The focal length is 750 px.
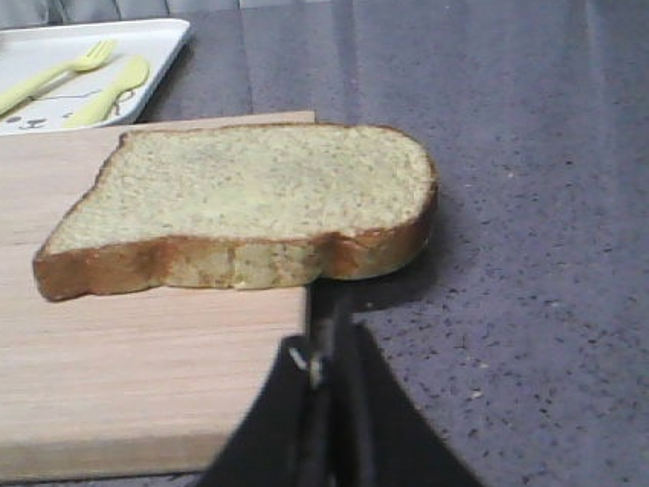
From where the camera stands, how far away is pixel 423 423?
0.09 meters

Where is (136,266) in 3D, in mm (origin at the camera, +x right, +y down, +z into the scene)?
(-66, 8, 265)

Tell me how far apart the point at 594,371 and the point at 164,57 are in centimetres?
44.3

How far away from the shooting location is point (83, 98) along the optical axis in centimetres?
51.0

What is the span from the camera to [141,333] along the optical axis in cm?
24.9

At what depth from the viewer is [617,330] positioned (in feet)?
0.83

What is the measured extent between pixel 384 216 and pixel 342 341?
161 mm

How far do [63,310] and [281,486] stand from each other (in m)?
0.21

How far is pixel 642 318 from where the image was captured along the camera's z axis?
259 mm

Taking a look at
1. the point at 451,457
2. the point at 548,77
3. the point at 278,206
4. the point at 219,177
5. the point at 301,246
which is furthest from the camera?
the point at 548,77

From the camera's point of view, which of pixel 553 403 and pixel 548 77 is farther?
pixel 548 77

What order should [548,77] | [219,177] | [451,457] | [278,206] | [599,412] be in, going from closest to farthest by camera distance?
[451,457] → [599,412] → [278,206] → [219,177] → [548,77]

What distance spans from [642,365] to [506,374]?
0.04m

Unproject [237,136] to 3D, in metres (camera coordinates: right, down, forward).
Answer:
(-0.040, -0.049, 0.343)

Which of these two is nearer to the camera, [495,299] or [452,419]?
[452,419]

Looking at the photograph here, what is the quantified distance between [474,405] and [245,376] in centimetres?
6.9

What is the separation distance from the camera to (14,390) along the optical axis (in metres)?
0.23

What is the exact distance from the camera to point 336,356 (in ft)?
0.34

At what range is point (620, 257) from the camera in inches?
11.50

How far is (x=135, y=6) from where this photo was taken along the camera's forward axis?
0.74m

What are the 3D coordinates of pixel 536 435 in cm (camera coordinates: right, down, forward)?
(5.9, 5.3, 21.7)

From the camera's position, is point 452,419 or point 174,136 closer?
point 452,419

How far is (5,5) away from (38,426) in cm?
63.5
